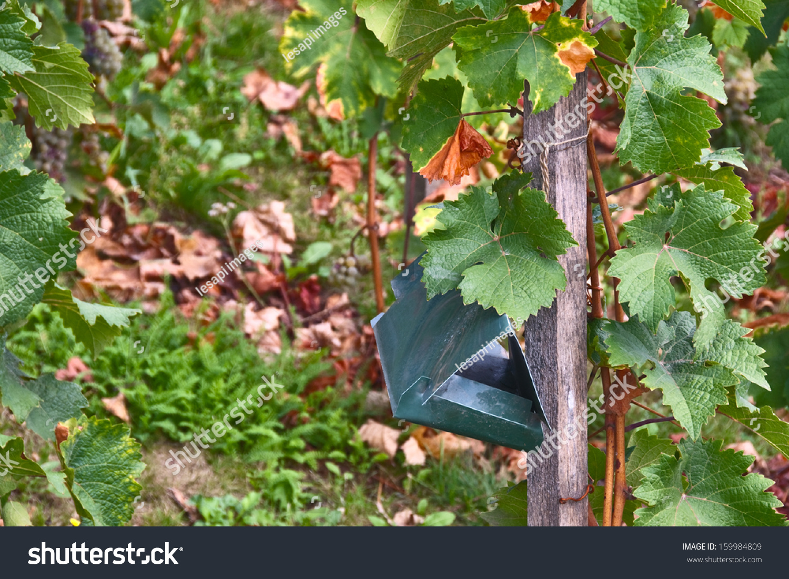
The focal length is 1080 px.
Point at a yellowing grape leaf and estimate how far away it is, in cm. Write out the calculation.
Pixel: (523, 58)
Edge pixels: (458, 64), (593, 51)
Span in pixels = √((593 - 458)² + (64 - 51)²) = 136 px
Actual span ≈ 11.7 cm
Depth = focal length × actual span / span in pixels = 1080 × 11.7 / 136 = 92.9 cm
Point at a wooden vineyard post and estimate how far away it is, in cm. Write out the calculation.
Pixel: (566, 312)
Edge pixels: (559, 523), (578, 75)
Span in pixels = √((578 - 559)² + (523 - 75)²) = 448 px
Actual span ≈ 42.3 cm
Depth = focal length × actual span / span in pixels = 1080 × 42.3 / 448 = 102.0 cm
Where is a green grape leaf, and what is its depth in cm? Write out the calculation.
Pixel: (664, 99)
Edge pixels: (659, 172), (681, 8)
Span in pixels = √((681 - 659)² + (172 - 8)²) = 165 px
Actual span ≈ 14.7 cm
Depth = focal length × actual span / span in pixels = 1080 × 14.7 / 165 = 96.2 cm
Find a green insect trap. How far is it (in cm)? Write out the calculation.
Pixel: (457, 366)
Edge pixels: (392, 304), (539, 445)
Span in pixels = √((539 - 392)² + (445 - 304)²) = 204 px
Actual span ≈ 19.1 cm
Depth = focal length × actual span / span in pixels = 1080 × 19.1 / 204 = 101.1 cm
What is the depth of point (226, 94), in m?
2.400
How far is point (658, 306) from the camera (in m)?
0.942
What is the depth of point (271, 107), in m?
2.413
